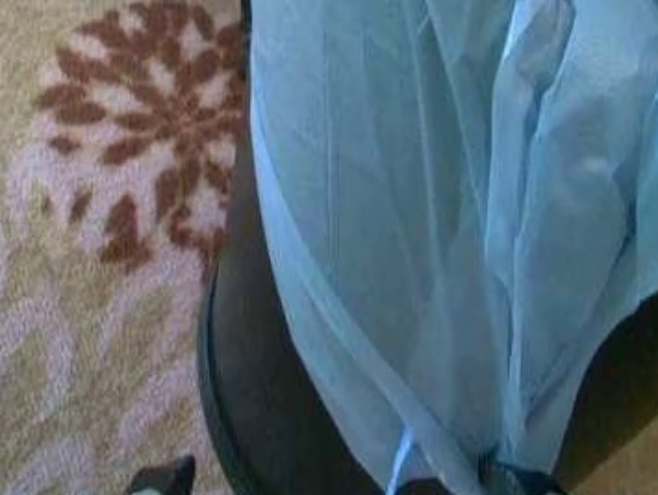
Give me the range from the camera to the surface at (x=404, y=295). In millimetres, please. 177
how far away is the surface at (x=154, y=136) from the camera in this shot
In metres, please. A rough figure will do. 0.42
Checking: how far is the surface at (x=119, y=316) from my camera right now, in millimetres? 352
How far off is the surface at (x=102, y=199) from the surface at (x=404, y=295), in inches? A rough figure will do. 11
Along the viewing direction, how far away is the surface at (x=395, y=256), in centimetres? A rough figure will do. 17
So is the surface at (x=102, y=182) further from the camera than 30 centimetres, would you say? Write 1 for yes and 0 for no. 1
